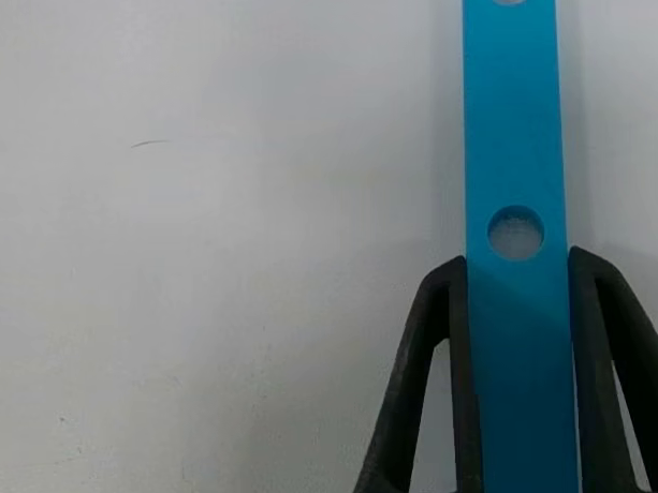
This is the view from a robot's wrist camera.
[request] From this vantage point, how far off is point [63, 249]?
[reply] about 14.9 cm
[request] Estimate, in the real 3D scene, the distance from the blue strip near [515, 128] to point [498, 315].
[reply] about 3.7 cm
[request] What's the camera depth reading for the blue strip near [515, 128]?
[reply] about 13.1 cm
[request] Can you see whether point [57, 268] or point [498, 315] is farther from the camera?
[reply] point [57, 268]
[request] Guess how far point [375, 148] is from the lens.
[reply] about 14.5 cm
